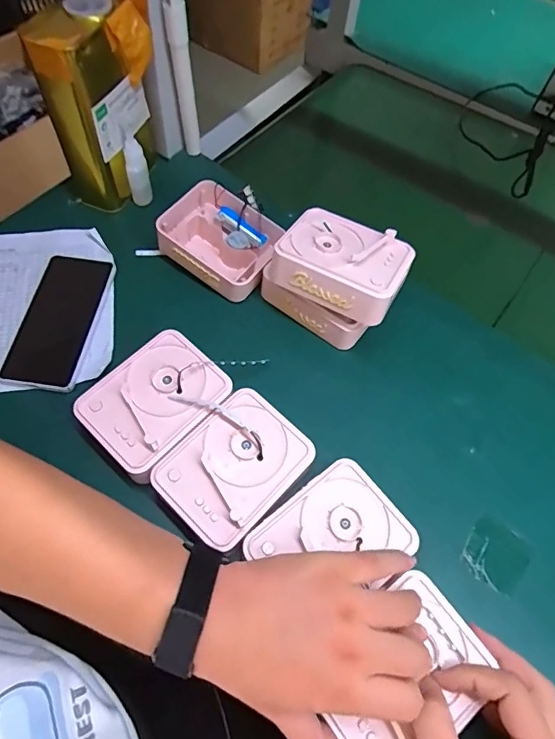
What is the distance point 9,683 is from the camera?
13.17 inches

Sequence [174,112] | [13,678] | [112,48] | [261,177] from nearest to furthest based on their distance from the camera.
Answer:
[13,678] < [112,48] < [174,112] < [261,177]

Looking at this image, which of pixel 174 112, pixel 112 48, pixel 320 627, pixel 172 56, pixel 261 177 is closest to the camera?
pixel 320 627

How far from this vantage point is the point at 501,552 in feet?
1.46

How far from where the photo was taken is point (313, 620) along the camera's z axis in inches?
11.73

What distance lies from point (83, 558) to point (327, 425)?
0.31 m

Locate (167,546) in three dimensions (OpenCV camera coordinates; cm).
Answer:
(-7.3, 11.8, 31.8)

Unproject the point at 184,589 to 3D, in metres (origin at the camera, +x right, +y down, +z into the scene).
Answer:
(-0.057, 0.135, 0.294)

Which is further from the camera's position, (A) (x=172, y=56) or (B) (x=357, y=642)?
(A) (x=172, y=56)

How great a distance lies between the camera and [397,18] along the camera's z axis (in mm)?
870

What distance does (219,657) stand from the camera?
291mm

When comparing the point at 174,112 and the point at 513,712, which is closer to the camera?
the point at 513,712

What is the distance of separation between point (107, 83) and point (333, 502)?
18.71 inches

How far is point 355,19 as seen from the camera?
0.83m

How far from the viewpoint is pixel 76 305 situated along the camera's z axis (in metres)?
0.50

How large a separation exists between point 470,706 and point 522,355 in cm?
36.4

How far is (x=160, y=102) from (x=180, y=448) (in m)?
0.42

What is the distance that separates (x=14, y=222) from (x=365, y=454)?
19.58 inches

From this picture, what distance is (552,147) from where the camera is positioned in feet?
2.42

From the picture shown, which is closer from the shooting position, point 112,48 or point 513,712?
point 513,712

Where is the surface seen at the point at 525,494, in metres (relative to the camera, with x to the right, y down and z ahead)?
(0.240, 0.121, 0.471)

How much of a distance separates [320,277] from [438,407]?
199 mm

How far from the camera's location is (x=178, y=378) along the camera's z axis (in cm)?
44.6
